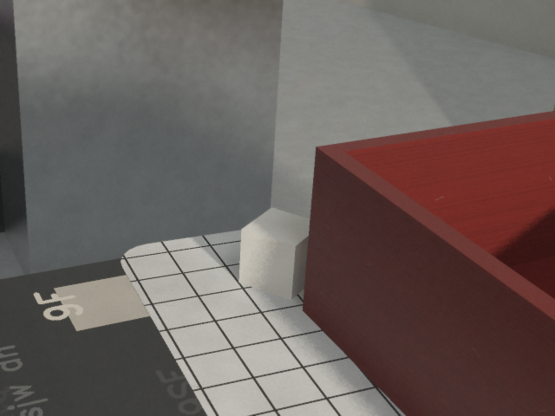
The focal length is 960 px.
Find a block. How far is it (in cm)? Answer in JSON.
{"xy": [275, 253], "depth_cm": 40.7}
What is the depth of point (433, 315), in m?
0.320
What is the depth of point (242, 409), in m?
0.343
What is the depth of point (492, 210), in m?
0.423
